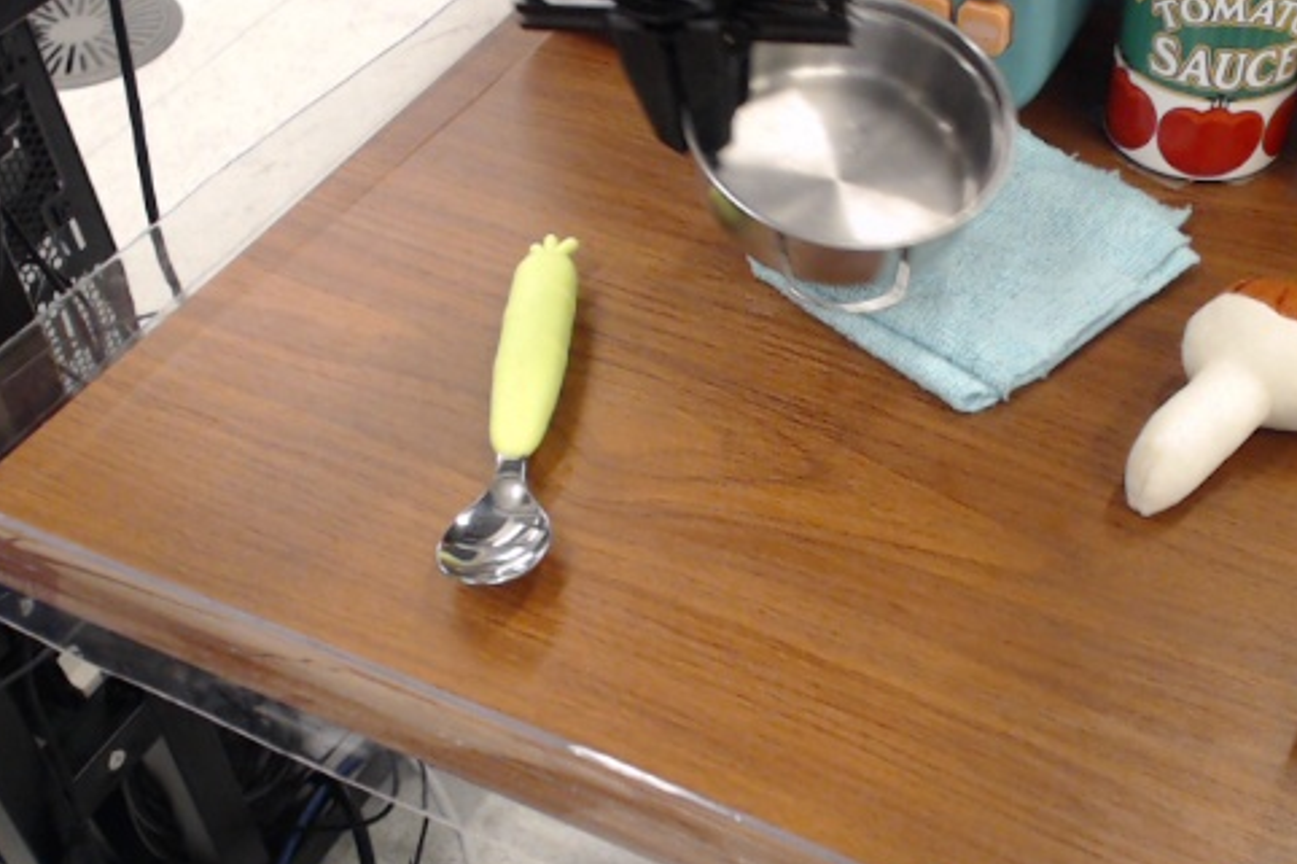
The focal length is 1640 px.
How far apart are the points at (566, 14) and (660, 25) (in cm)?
2.9
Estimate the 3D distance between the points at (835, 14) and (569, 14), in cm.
8.1
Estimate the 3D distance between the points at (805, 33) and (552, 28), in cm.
7.8
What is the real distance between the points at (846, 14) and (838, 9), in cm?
0.3
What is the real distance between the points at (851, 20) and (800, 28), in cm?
1.5
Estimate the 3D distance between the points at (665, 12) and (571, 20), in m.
0.030
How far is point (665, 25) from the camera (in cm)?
47.2
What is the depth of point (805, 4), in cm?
45.9
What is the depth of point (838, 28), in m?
0.458
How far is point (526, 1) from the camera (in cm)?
47.7
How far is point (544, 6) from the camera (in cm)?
47.6
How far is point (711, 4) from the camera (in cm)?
46.5
